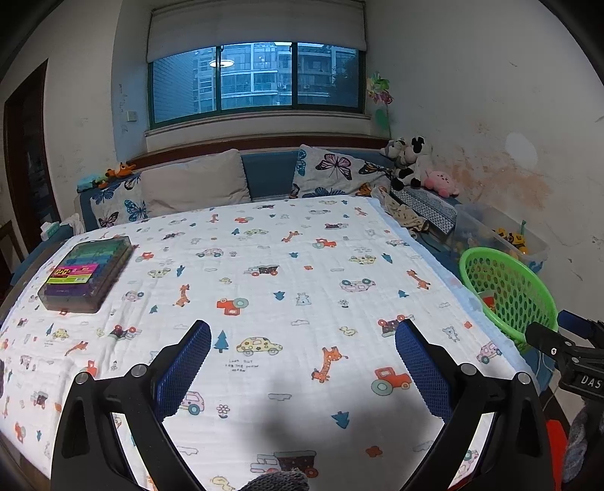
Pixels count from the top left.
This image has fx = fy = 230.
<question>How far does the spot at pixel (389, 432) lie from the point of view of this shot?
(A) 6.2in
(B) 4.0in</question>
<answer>(A)</answer>
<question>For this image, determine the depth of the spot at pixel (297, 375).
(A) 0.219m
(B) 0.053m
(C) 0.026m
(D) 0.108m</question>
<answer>(A)</answer>
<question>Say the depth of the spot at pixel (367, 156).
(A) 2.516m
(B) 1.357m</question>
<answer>(B)</answer>
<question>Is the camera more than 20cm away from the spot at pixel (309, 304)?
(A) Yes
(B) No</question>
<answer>(A)</answer>
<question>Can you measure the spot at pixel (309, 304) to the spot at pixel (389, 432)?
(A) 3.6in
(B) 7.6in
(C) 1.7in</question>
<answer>(B)</answer>
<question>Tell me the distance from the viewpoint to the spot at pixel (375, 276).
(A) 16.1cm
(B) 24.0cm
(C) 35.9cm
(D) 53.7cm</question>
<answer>(C)</answer>
